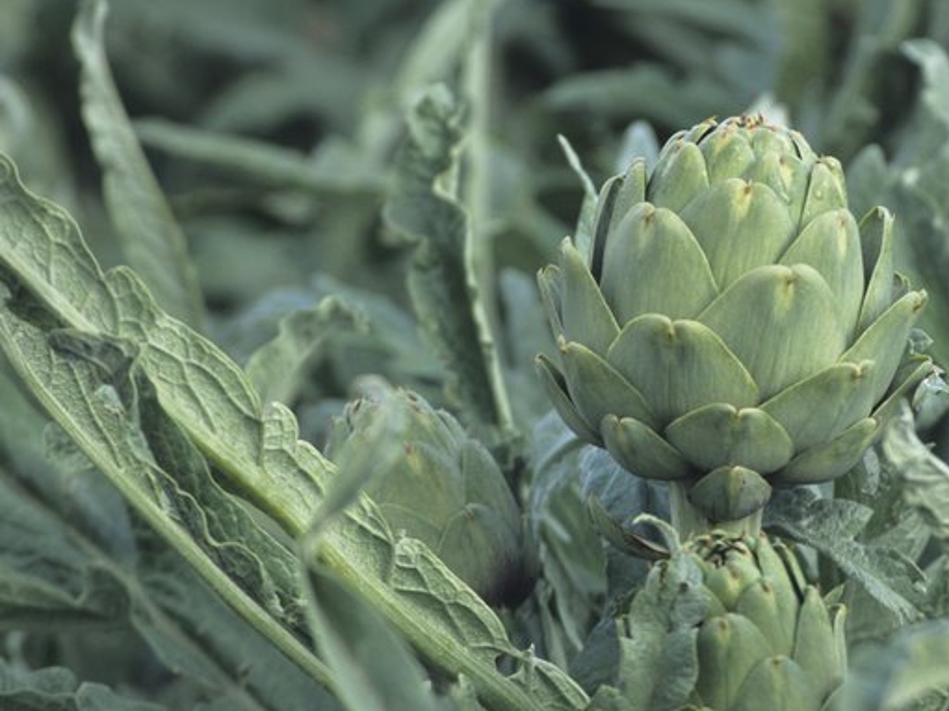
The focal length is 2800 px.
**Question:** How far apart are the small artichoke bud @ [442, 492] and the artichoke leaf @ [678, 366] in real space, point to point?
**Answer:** 9.2 cm

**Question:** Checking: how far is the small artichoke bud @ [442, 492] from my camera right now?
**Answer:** 76.7 cm

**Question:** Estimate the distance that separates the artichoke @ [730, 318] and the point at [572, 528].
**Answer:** 16.1 cm

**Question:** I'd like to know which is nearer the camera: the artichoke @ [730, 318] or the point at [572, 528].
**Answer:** the artichoke @ [730, 318]

